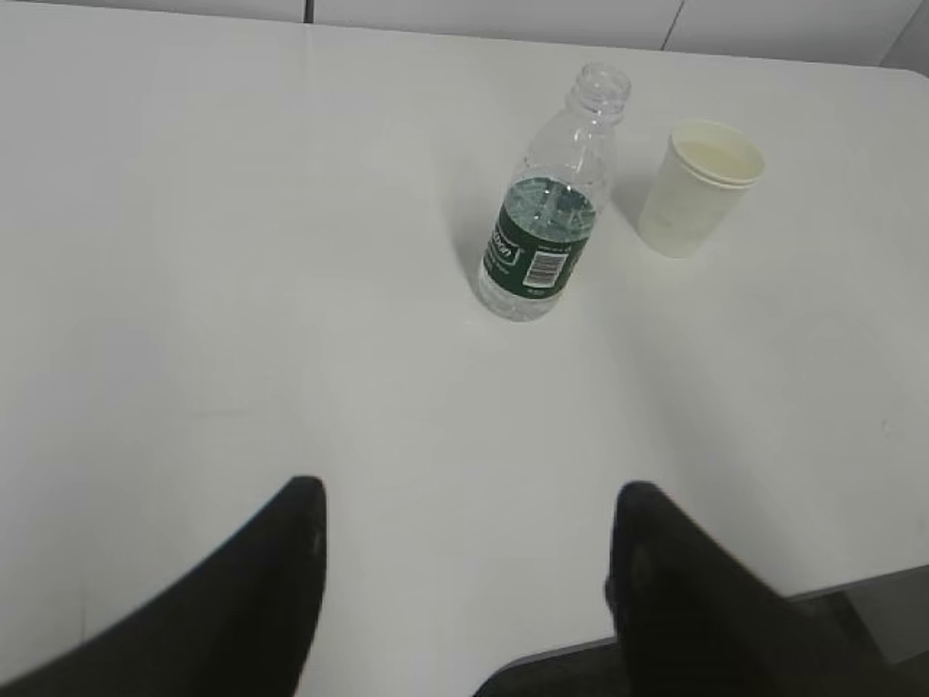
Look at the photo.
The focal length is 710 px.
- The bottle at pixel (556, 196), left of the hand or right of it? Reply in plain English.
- Compared with the jaws, the bottle at pixel (556, 196) is off to the right.
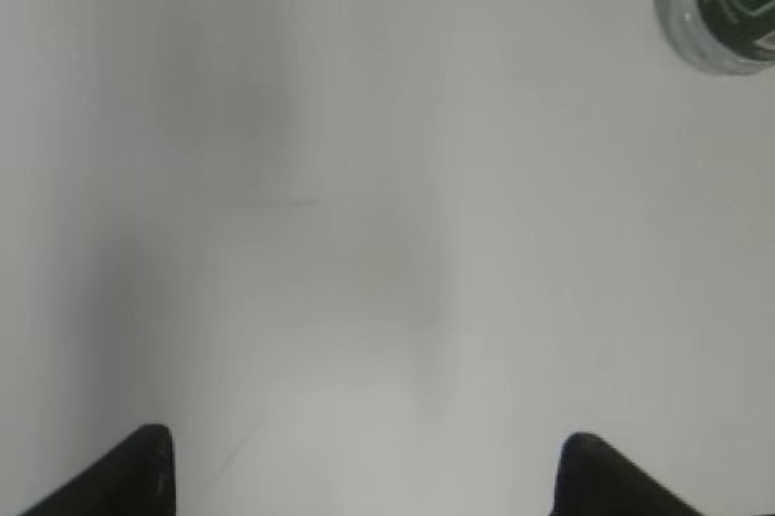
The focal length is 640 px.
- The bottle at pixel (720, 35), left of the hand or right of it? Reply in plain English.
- Compared with the jaws, the bottle at pixel (720, 35) is off to the right.
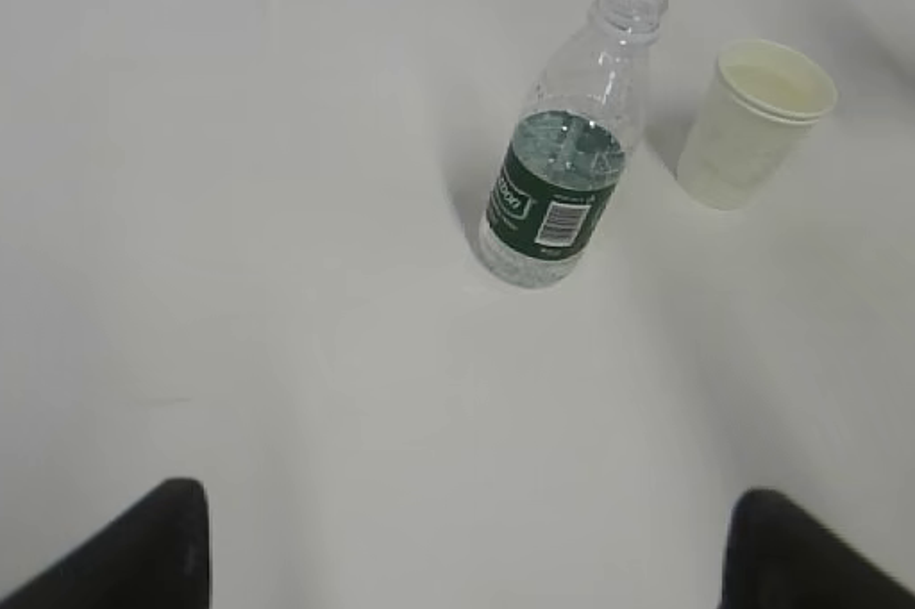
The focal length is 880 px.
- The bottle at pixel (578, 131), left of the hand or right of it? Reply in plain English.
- Compared with the jaws, the bottle at pixel (578, 131) is off to the right.
